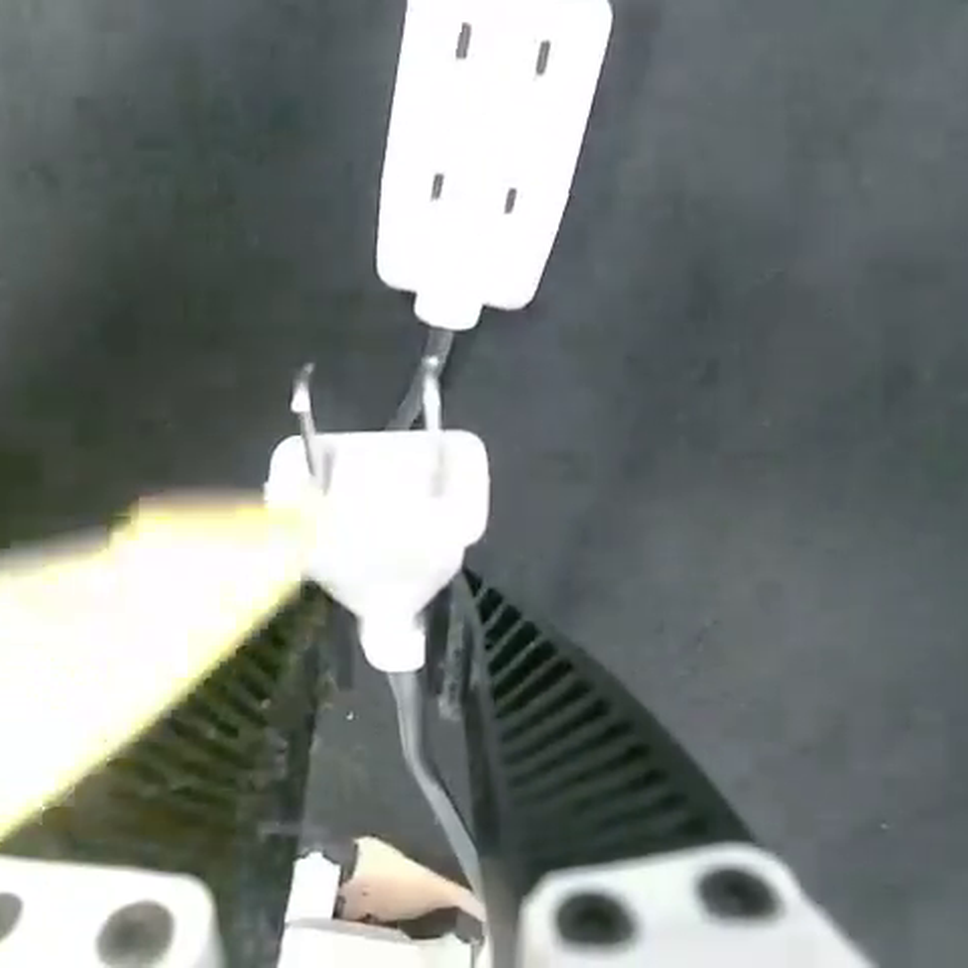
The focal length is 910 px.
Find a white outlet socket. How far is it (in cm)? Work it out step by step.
Position in the image: (495, 85)
Edge pixels: (388, 143), (573, 171)
Size in the image = √((573 − 388)² + (171 − 143)²) = 187 px
True size ≈ 3.1 cm
Distance from the camera = focal length × true size / size in the image = 910 × 3.1 / 187 = 15.1 cm
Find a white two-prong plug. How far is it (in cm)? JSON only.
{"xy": [396, 499], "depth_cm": 13.0}
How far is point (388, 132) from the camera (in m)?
0.163
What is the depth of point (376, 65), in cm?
15.7
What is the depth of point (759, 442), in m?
0.191
